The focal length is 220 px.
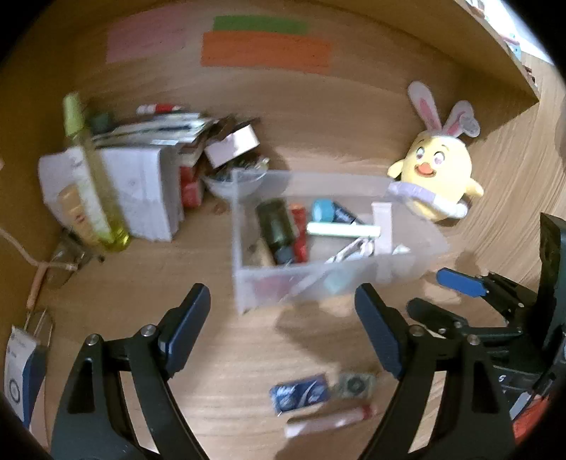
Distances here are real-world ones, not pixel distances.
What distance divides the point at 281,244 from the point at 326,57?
1.019 ft

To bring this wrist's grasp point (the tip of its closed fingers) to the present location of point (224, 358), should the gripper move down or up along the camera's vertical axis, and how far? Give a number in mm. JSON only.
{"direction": "down", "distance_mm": 88}

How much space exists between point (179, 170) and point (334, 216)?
228 mm

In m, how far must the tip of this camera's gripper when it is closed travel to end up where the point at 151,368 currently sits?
0.091

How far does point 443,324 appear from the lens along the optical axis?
113mm

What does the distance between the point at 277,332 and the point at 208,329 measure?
71 mm

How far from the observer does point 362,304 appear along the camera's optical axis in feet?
0.341

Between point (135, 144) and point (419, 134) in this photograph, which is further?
point (419, 134)

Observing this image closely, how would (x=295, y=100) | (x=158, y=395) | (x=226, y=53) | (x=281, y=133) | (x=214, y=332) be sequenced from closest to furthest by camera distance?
(x=158, y=395)
(x=214, y=332)
(x=226, y=53)
(x=295, y=100)
(x=281, y=133)

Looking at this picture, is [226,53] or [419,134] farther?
[419,134]

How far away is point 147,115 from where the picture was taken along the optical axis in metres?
0.269

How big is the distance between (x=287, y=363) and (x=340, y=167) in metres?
0.371

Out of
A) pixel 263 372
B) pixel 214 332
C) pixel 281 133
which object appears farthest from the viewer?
pixel 281 133

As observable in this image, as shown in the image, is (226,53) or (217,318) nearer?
(217,318)

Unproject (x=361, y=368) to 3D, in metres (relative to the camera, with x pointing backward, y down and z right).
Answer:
(-0.177, 0.141, 0.080)

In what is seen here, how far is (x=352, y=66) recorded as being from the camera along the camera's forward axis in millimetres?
283

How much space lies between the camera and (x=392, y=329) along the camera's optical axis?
0.236 ft

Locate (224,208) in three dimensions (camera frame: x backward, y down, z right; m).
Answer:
(-0.334, -0.033, -0.091)

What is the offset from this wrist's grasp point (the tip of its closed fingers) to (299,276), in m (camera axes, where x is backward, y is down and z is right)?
(-0.050, 0.005, 0.014)

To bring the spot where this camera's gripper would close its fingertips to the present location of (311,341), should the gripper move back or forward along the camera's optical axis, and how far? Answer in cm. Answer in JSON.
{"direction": "forward", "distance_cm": 6.8}

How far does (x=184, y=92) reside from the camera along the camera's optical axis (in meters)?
0.276

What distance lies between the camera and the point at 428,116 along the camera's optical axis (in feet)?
1.041

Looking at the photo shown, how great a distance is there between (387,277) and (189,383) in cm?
24.2

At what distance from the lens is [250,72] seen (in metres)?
0.277

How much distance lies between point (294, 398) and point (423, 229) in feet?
0.869

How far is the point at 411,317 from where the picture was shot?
0.141 m

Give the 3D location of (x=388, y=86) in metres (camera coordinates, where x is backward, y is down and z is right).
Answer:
(-0.310, -0.269, 0.200)
